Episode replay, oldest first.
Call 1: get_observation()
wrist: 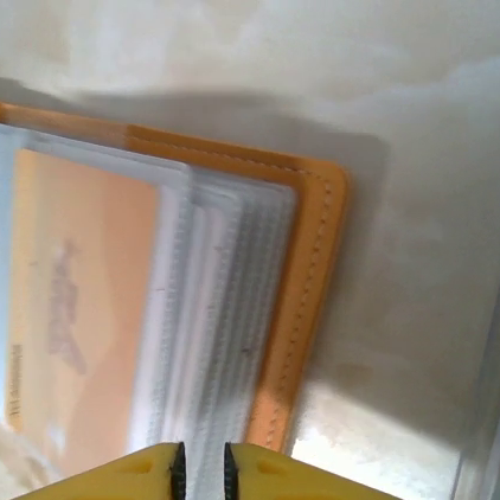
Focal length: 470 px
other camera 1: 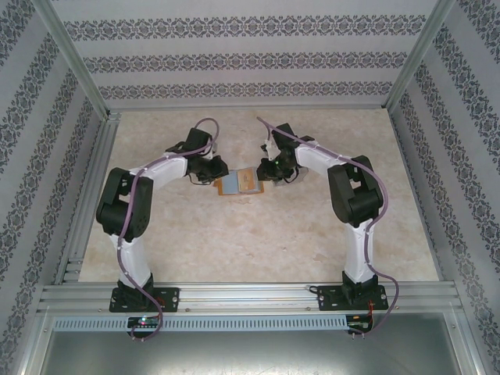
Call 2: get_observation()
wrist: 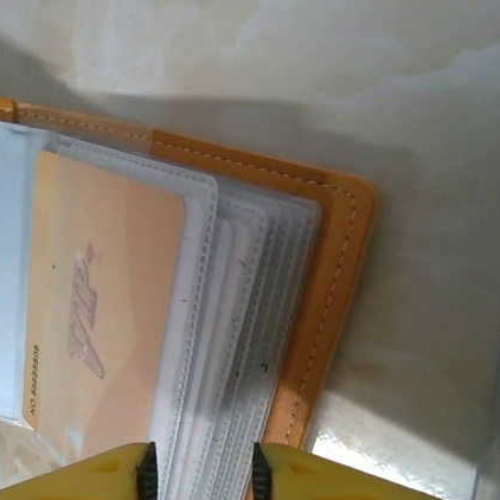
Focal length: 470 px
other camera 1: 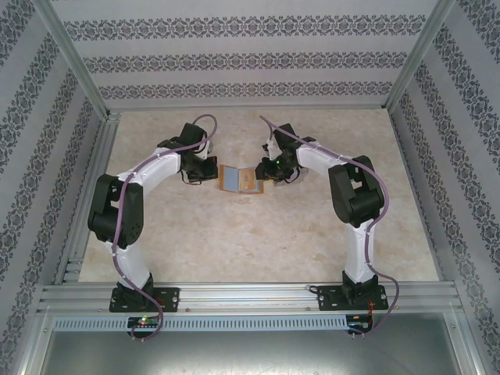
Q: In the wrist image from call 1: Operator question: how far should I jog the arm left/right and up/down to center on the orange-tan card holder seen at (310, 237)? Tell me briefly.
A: Roughly 2.1 cm to the right and 4.0 cm up.
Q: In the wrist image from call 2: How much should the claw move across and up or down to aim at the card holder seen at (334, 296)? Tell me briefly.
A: Approximately 2.6 cm to the right and 3.0 cm up.
